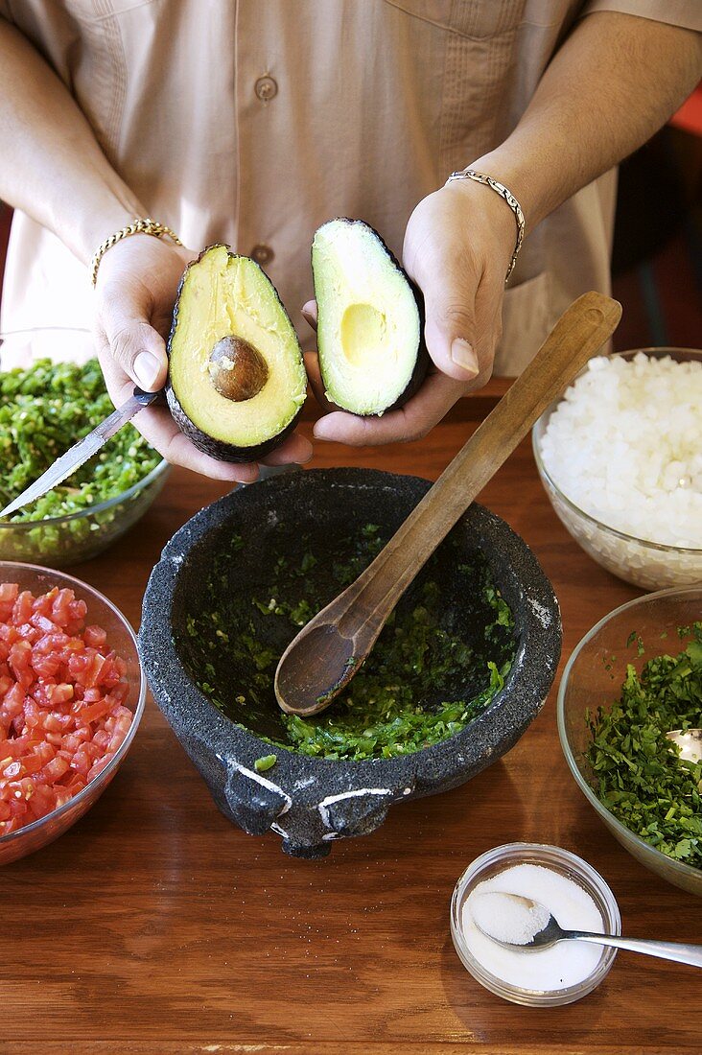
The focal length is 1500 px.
1. How wide is the small glass dish of salt from the gripper's point of view in cm? No need to be exact. Answer in JSON.
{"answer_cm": 8}
2. Before I pick it up, is the avocado half with pit located at column 233, row 359 wider than 10 centimeters? Answer in JSON.
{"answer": false}
3. dist the glass bowl located at column 554, row 864 to the avocado half with pit located at column 233, row 359 in cm? No need to be exact. Answer in JSON.
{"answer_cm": 28}
4. What's the glass bowl located at column 554, row 864's width in cm? No need to be exact. Answer in JSON.
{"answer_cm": 8}
5. what is distance between the wooden spoon located at column 433, row 517 and the bowl of chopped onion located at column 631, row 464
Report lengths in cm. No need to be exact. Answer in JSON.
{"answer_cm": 13}
